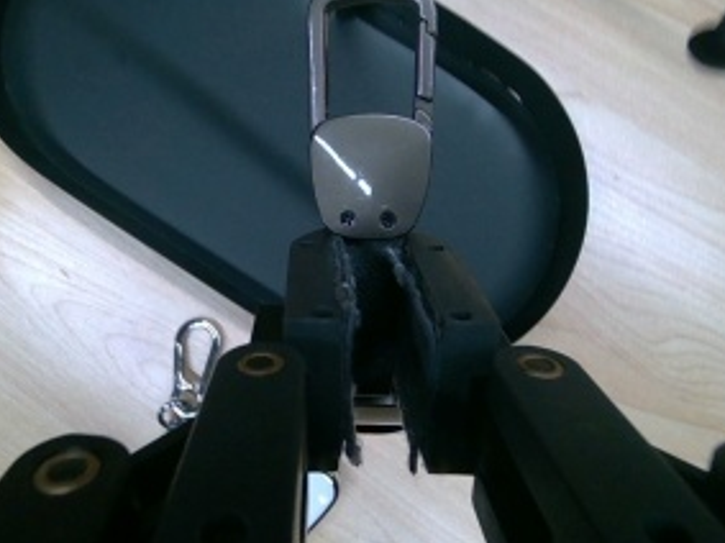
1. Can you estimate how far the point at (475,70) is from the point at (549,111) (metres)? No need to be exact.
0.04 m.
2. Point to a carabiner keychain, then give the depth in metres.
(370,154), 0.09 m
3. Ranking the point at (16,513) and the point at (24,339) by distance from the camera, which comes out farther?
The point at (24,339).
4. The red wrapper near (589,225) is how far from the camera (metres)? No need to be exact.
No red wrapper visible.
